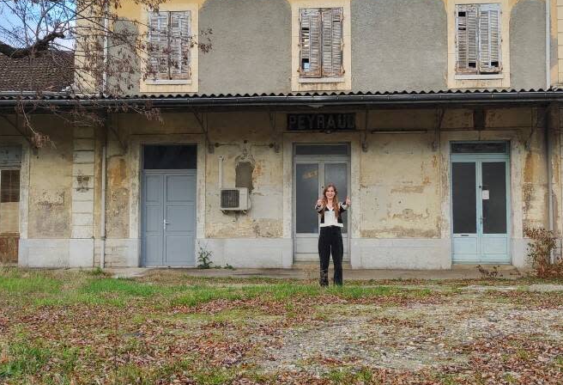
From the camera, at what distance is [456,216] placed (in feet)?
42.9

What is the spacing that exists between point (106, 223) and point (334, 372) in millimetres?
9333

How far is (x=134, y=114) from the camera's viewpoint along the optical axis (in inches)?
531

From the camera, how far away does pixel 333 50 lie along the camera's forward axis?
1328cm

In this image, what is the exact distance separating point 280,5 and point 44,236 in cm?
637

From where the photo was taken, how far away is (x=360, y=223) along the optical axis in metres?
13.0

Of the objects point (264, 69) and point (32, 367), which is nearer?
point (32, 367)

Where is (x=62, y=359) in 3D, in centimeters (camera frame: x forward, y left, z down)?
(546, 166, 126)

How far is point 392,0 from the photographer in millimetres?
13157

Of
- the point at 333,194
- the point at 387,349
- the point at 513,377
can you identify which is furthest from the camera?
the point at 333,194

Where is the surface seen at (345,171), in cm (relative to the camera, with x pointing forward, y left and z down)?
(1344, -124, -41)

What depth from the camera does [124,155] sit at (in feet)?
44.6

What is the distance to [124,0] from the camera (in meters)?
13.6

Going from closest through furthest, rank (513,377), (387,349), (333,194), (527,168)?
(513,377) < (387,349) < (333,194) < (527,168)

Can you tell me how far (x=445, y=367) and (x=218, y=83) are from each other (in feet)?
30.4

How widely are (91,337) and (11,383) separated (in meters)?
1.46

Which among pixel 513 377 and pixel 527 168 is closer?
pixel 513 377

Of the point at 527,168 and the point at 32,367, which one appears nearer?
the point at 32,367

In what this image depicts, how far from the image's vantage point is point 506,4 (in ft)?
42.2

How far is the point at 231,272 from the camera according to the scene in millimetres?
12672

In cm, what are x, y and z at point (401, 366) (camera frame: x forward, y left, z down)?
(527, -90, 130)

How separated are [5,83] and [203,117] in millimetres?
4214

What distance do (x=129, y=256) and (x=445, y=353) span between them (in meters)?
8.86
